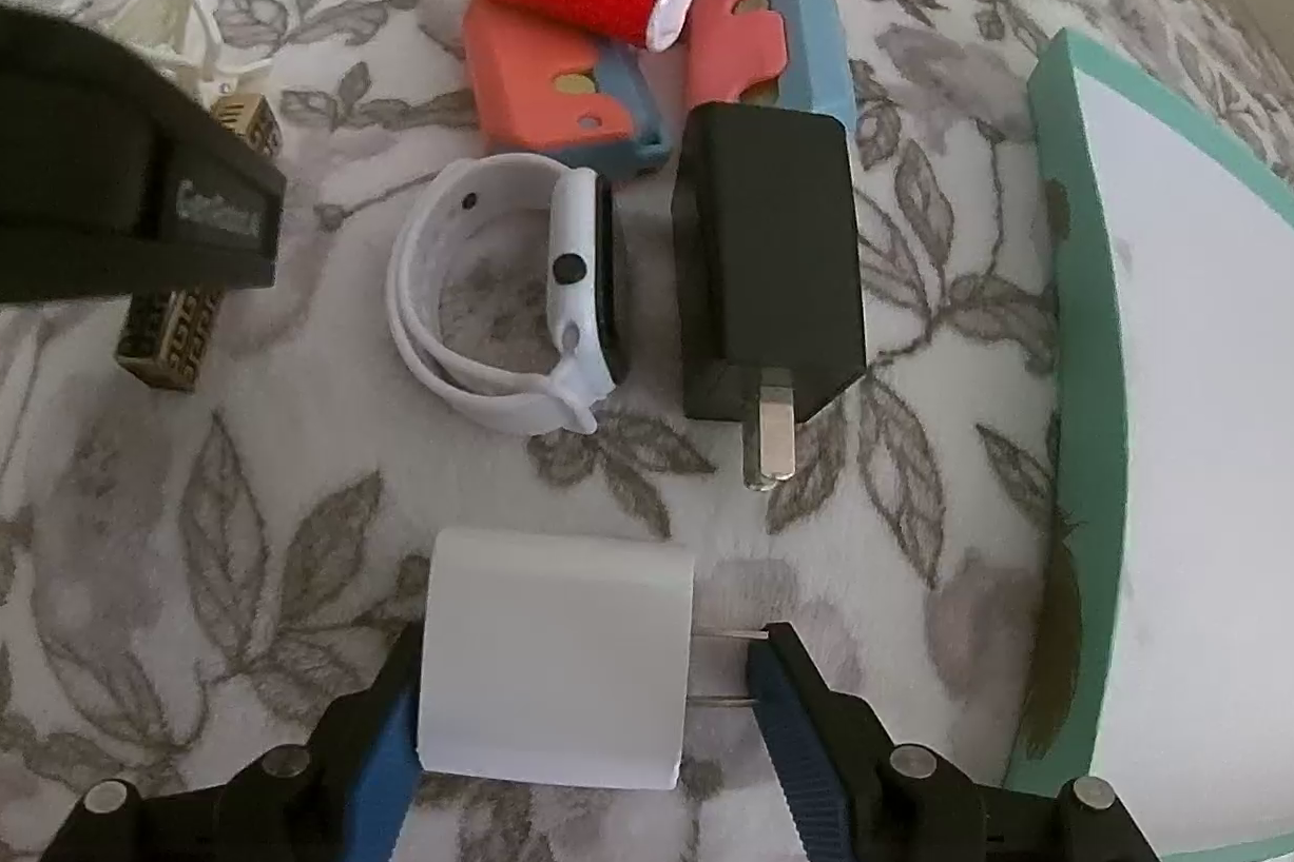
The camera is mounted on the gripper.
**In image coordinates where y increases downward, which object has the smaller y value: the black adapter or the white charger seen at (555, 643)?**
The black adapter.

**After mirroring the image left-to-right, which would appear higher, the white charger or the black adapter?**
The black adapter.

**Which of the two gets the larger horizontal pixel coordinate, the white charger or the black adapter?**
The black adapter.

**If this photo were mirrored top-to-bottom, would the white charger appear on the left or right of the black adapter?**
Left.

